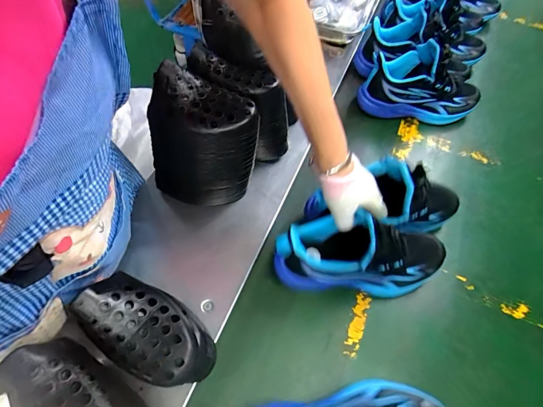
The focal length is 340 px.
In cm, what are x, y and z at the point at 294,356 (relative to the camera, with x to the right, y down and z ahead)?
(3.3, 21.4, 47.2)

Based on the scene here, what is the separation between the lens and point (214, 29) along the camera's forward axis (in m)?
0.534

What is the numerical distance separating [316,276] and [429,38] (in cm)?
50.4

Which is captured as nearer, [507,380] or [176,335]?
[176,335]

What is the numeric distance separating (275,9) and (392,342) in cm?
47.1

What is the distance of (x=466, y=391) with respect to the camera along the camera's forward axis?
46.4cm

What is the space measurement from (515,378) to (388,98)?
52.2 cm

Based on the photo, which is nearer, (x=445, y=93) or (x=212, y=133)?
(x=212, y=133)

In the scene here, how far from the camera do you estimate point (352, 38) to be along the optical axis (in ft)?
2.621

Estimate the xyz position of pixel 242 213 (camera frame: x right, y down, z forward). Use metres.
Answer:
(-0.049, 0.017, 0.577)

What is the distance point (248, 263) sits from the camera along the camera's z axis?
535 mm

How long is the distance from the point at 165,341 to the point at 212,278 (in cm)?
17.8

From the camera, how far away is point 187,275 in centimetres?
54.2

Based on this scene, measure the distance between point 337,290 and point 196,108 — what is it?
0.342 m

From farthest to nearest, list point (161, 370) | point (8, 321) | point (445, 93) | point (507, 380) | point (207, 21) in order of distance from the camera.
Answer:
point (445, 93) > point (207, 21) > point (507, 380) > point (161, 370) > point (8, 321)

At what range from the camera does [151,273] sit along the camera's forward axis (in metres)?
0.542

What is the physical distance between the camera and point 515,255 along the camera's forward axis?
71.7 cm

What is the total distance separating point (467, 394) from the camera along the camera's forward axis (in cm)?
46.2

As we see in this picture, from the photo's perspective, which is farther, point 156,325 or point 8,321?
point 156,325

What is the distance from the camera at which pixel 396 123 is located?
0.729 metres

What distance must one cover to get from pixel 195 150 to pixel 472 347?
1.587 feet

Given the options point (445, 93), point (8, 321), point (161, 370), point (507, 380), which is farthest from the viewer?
point (445, 93)

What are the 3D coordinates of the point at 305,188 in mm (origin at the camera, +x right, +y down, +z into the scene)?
(61, -26, 602)
